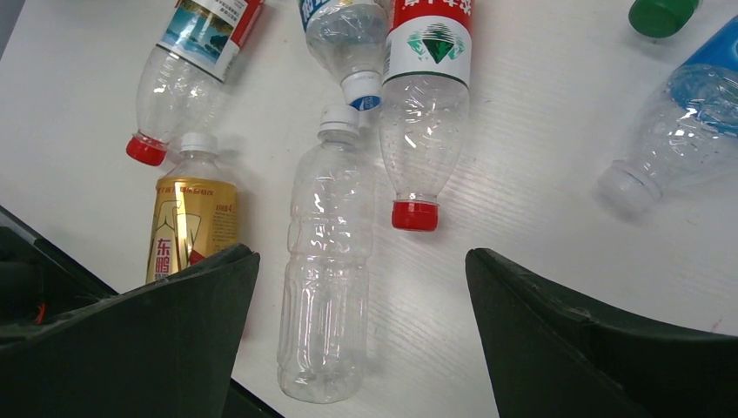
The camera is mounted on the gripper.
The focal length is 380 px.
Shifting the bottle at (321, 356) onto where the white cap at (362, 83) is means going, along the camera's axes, 1 inch to the right, 8 inches up and 1 inch forward.
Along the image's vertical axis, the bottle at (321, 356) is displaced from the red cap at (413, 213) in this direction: down.
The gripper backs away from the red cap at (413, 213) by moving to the left.
